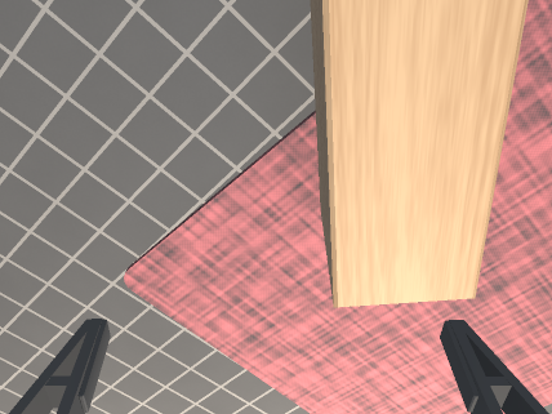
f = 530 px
> does the gripper need to shift right to line up with the block
Yep
> Looking down the gripper's axis, how far ahead of the tips is the block? Tell me briefly.
4.0 centimeters more.
> From the fingertips, how far forward (along the gripper axis) is the point at column 63, row 65? Tell me briefly.
10.9 centimeters in the pointing direction.
> Say how far the tool tip is from the point at column 125, row 196. Tell me briefly.
Something like 12.9 centimeters.
> How far does the arm still need to advance before the fingertips are even with the point at column 81, row 148? Tell me briefly.
Something like 10.9 centimeters.
> How far sideways must you move the gripper to be aligned with the point at column 81, row 148? Tell me briefly.
7.7 centimeters to the left, roughly.
